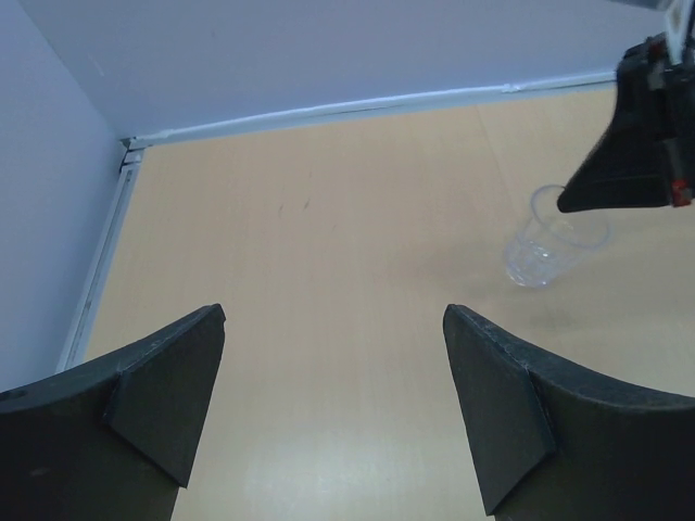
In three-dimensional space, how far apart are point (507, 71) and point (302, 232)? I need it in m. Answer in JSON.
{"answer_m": 0.397}

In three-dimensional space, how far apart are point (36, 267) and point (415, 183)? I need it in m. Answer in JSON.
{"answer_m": 0.469}

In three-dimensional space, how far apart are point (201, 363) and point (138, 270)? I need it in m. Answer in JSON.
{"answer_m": 0.448}

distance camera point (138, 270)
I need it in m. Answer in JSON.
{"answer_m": 0.521}

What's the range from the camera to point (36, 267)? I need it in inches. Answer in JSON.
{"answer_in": 19.5}

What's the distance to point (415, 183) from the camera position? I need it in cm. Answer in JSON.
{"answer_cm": 54.7}

